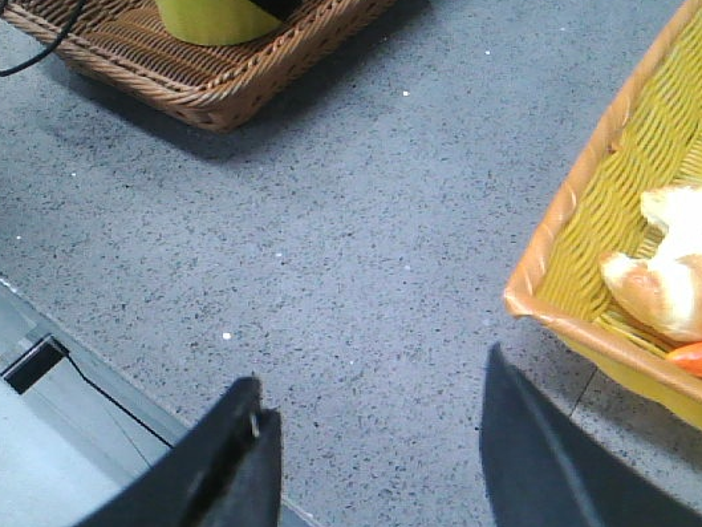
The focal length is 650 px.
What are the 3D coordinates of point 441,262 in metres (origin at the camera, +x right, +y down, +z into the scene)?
(0.055, -0.001, 0.397)

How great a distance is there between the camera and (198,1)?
0.492 meters

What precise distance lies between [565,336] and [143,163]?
31.8 cm

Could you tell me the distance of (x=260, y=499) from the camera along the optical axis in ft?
0.300

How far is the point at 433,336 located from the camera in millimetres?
365

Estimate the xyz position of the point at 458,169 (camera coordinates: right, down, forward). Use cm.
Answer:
(7.4, -6.5, 44.6)

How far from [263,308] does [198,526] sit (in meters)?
0.313

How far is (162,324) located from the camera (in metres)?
0.378

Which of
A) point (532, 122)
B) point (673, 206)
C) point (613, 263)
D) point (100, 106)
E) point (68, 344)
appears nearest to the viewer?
point (613, 263)

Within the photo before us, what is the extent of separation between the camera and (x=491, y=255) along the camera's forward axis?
0.399m

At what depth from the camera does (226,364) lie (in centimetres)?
36.1

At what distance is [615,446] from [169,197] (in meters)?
0.309

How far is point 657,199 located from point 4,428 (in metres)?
1.233

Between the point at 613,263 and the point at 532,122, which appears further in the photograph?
the point at 532,122

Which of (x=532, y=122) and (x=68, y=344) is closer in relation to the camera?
(x=68, y=344)

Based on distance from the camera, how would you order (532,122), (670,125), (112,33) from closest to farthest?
1. (670,125)
2. (532,122)
3. (112,33)

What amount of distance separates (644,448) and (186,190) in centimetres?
31.6

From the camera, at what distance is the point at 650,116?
15.93 inches

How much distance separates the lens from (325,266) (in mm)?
400

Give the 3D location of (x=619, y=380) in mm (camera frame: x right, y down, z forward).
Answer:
(122, 53, 300)

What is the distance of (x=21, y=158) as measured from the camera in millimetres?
472

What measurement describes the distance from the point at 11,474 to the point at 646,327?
1178 millimetres

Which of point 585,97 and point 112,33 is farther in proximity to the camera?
point 112,33
